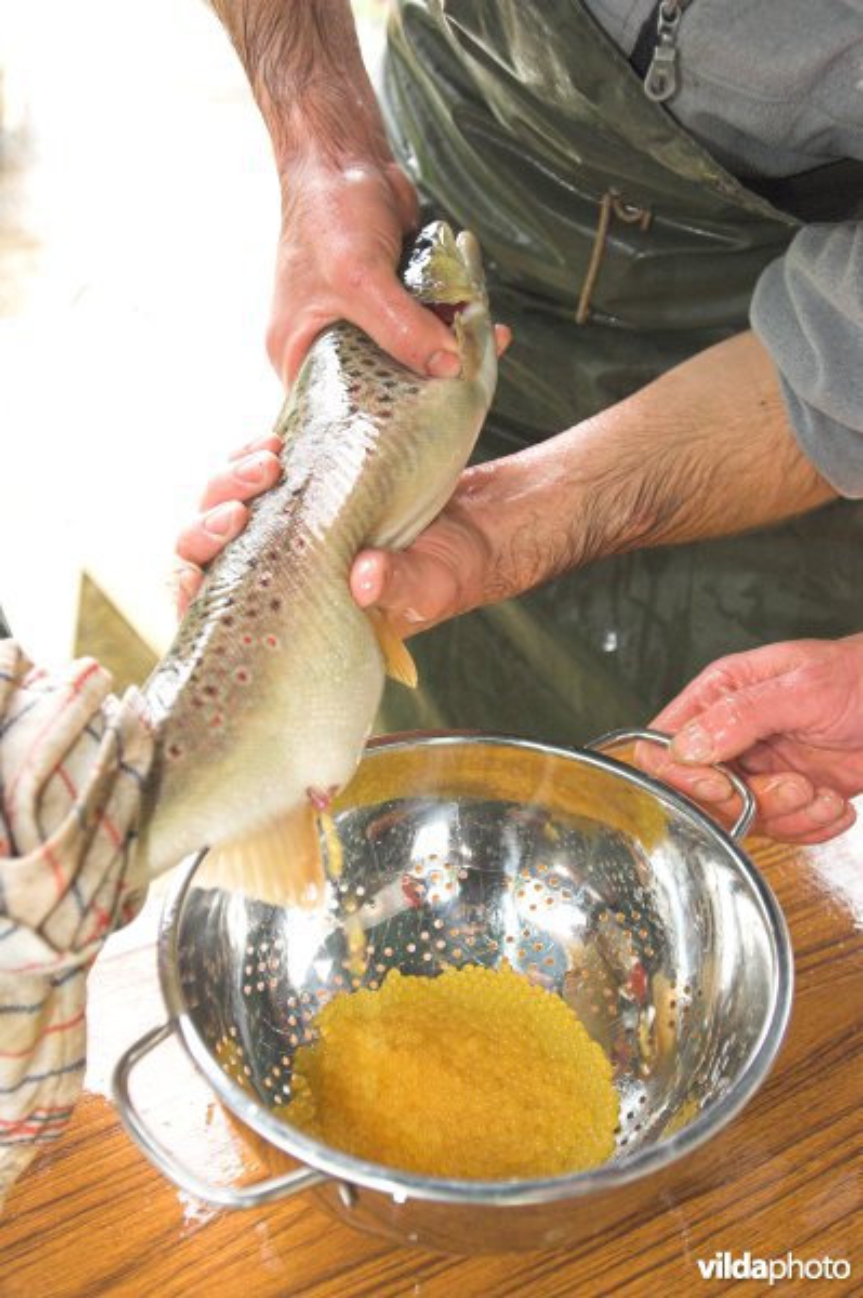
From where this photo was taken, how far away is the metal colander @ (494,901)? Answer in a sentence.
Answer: It's roughly 38.7 inches from the lens.
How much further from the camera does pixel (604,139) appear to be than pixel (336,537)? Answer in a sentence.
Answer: My estimate is 7.8 inches.
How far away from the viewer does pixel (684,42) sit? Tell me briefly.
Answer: Approximately 43.1 inches.
